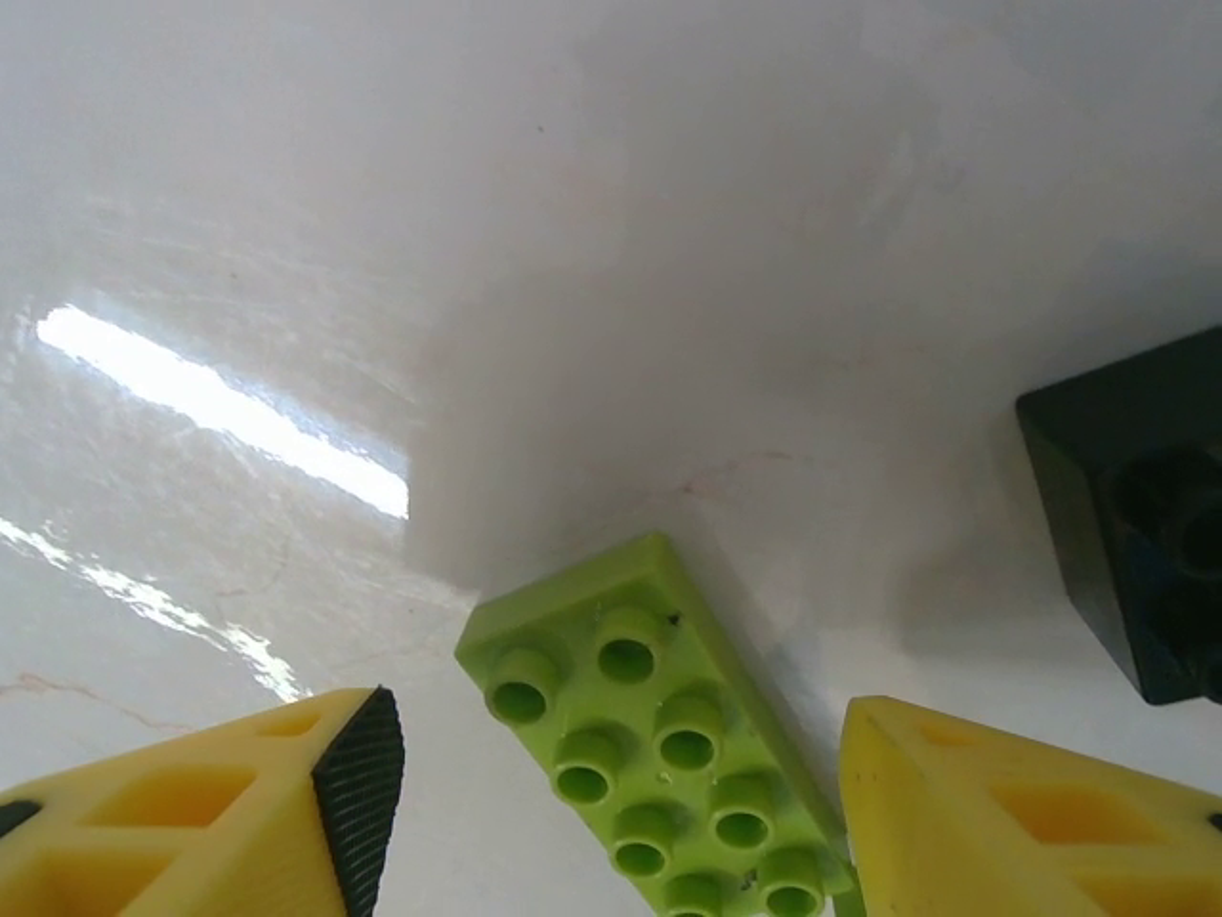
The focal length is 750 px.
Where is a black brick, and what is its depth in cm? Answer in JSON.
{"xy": [1137, 554], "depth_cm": 7.2}
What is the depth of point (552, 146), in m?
0.08
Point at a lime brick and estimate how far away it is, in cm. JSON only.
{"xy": [659, 765], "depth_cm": 10.3}
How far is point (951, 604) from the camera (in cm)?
9.9
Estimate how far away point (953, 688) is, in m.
0.10
